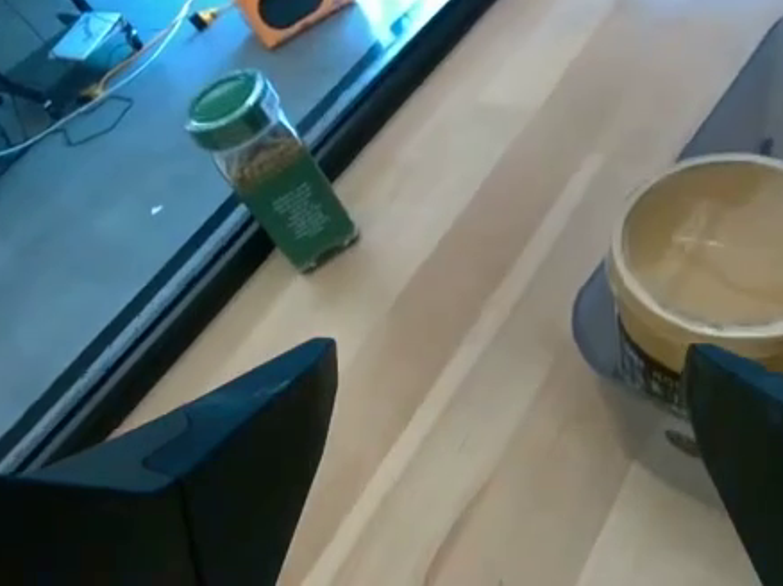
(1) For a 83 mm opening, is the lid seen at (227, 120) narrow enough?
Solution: Yes
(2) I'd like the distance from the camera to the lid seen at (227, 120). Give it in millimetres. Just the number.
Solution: 254
